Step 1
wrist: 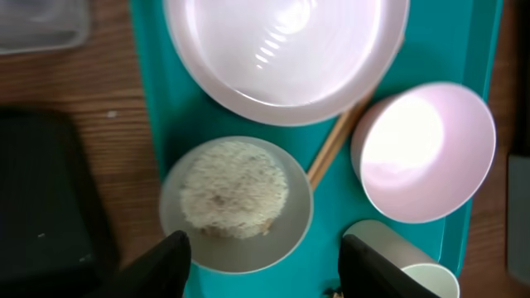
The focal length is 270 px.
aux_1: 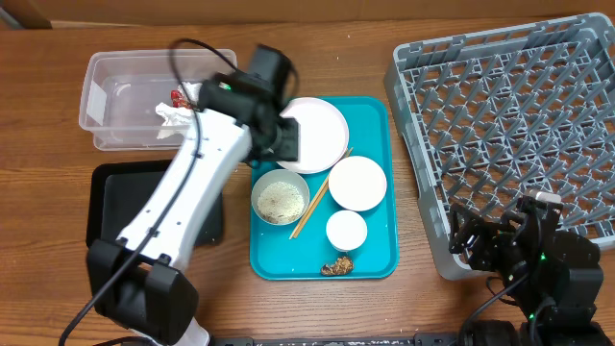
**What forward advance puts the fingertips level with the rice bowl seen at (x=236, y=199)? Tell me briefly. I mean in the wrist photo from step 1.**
0.133 meters along the approach axis.

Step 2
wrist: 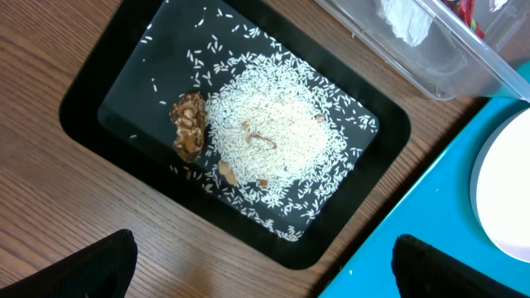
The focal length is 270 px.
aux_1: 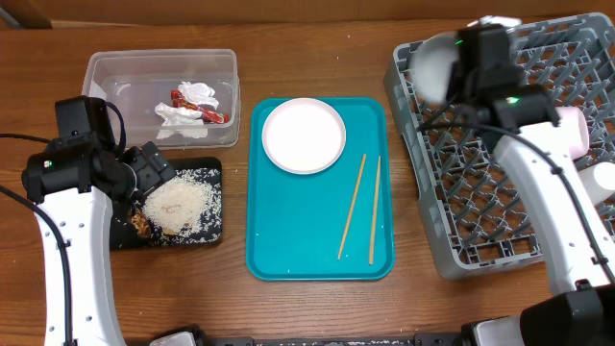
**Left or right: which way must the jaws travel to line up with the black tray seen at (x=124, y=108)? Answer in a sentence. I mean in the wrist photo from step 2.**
I'd say left.

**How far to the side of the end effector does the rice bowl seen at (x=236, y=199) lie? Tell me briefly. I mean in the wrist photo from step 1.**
Probably 0.027 meters left.

